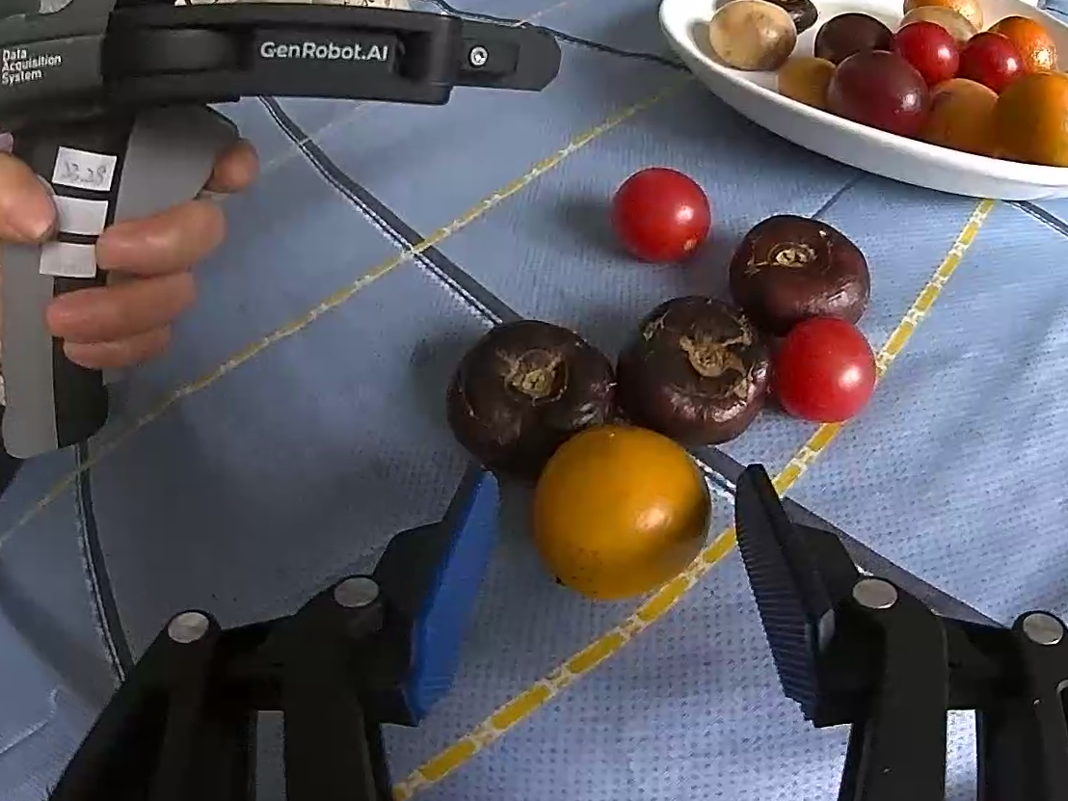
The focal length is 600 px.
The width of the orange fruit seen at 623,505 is 3.6 centimetres.
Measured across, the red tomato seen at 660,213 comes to 3.2 centimetres.
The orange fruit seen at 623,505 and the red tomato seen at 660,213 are 10.1 centimetres apart.
